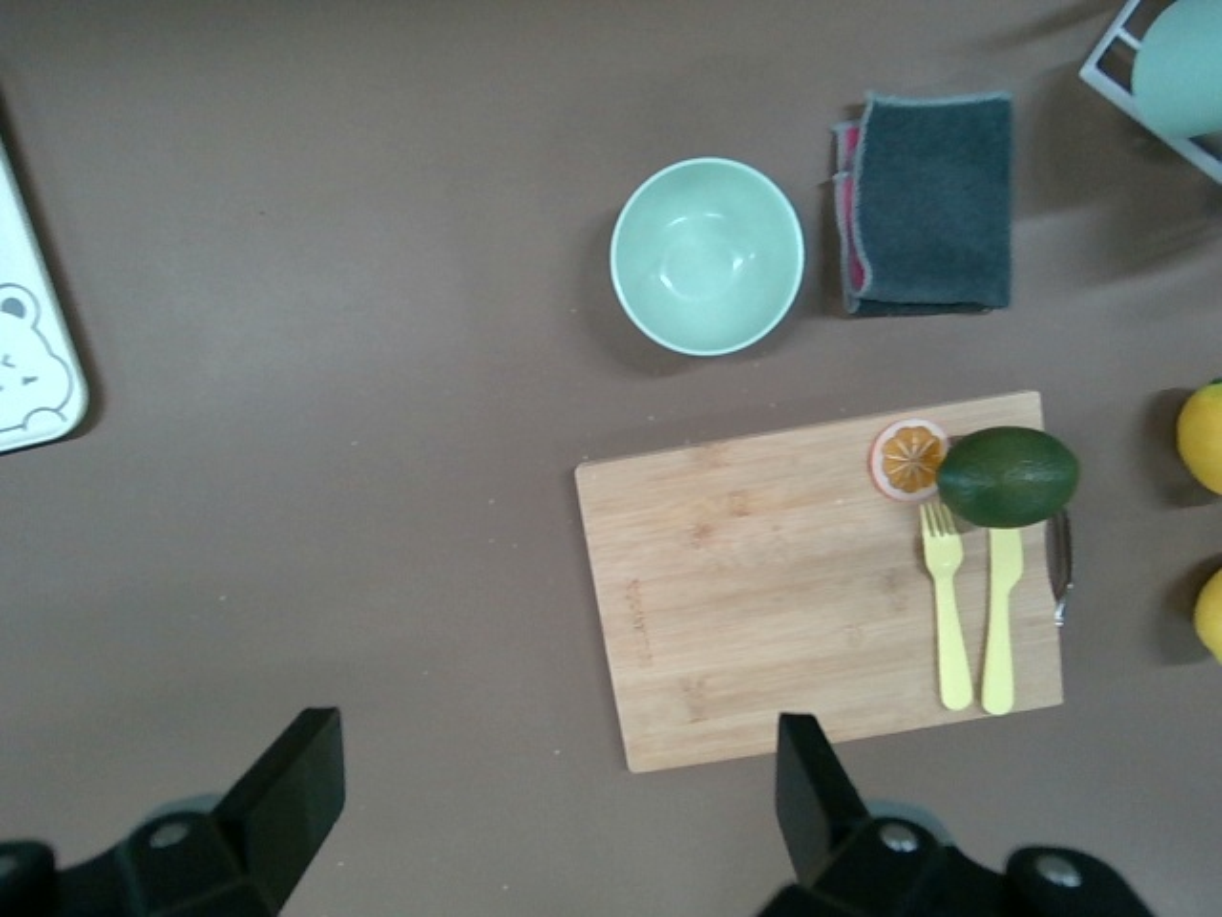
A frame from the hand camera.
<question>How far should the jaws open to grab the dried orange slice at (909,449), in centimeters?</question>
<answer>~4.8 cm</answer>
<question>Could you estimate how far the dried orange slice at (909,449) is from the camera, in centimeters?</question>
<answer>~50.9 cm</answer>
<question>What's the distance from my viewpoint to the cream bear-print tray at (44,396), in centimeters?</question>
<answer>~52.1 cm</answer>
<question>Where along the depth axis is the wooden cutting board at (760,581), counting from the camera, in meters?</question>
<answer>~0.528 m</answer>
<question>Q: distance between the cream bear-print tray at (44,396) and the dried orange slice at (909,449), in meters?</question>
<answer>~0.611 m</answer>
